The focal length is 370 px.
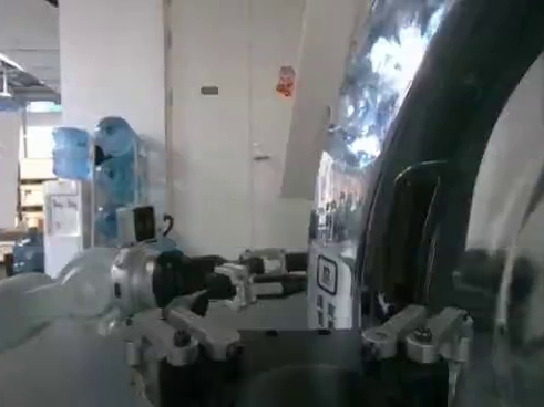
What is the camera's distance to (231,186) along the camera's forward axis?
3655mm

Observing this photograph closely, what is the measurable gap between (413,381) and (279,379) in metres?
0.04

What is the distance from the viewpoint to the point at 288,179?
4.958 feet

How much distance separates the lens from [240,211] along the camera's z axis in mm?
3674

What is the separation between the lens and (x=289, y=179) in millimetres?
1512

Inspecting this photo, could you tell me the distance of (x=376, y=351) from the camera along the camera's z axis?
12.3 cm

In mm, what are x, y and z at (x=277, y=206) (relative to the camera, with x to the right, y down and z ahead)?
(57, 30, 3766)

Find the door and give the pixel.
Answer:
(403,65)

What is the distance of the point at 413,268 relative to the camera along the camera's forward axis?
0.18m

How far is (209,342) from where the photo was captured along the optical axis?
0.12 metres

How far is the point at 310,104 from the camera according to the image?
1455 mm

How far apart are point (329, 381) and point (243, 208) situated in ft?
11.74

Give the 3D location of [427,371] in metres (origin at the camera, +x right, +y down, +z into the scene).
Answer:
(0.051, 0.055, 0.119)
